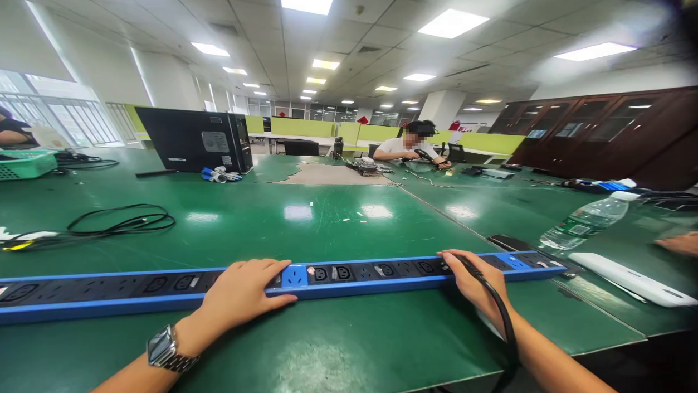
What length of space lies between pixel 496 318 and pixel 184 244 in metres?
0.608

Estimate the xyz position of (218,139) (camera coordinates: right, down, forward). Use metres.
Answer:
(-0.623, -0.359, 0.752)

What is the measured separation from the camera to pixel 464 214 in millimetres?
786

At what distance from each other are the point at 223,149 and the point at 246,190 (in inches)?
13.85

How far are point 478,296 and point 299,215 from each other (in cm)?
46.2

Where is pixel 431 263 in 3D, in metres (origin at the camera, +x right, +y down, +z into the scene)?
(0.164, 0.182, 0.385)

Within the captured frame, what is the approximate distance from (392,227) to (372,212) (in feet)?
0.346

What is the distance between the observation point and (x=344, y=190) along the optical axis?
841mm

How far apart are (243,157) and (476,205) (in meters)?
1.169

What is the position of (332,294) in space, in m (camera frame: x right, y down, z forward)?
(-0.029, 0.218, 0.286)

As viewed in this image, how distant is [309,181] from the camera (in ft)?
2.953

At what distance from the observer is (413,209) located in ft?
2.438

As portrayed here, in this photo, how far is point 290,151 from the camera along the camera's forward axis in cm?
195.6

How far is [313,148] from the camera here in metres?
2.040

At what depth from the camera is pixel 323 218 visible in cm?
55.6

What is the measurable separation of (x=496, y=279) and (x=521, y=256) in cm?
22.7

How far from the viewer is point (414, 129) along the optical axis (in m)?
1.734

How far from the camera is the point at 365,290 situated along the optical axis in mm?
304
